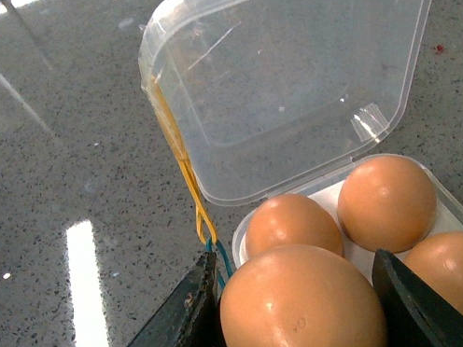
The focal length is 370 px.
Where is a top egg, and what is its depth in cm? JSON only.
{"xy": [387, 197], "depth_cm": 15.3}
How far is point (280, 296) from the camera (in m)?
0.076
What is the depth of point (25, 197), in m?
0.271
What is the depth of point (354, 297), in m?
0.078
